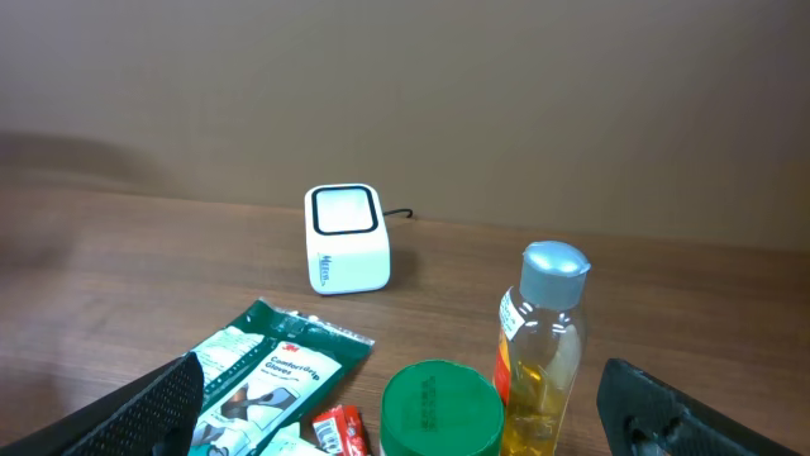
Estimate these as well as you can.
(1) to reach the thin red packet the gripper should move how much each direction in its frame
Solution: About 4.5 cm to the left, 17.7 cm down and 13.4 cm forward.
